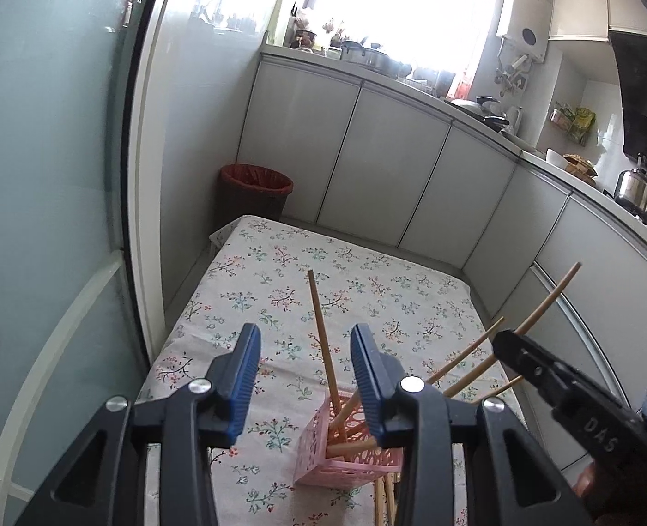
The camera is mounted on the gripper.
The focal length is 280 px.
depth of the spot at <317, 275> 53.9 centimeters.
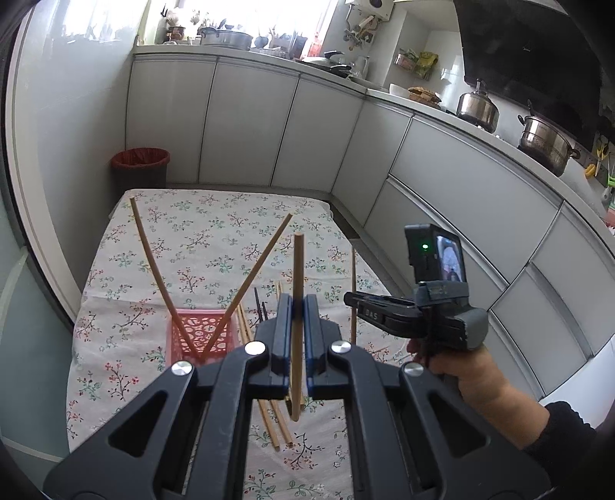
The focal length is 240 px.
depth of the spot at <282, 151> 117.1 centimeters.
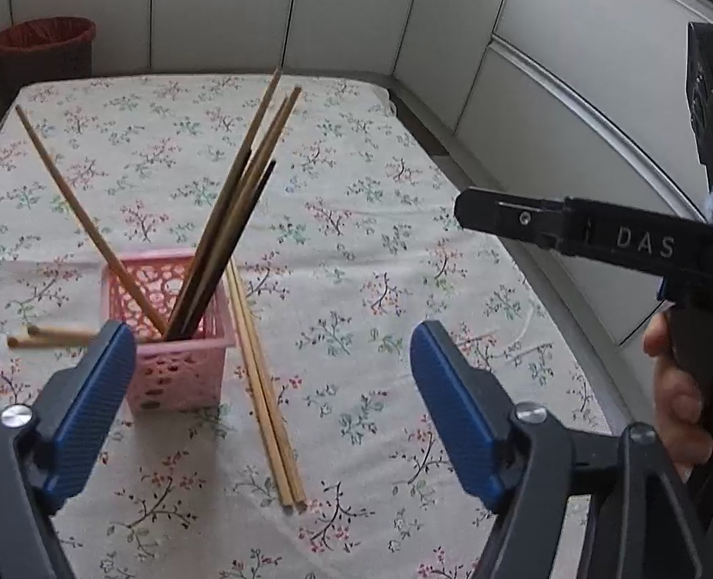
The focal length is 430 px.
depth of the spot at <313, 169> 51.7 centimeters.
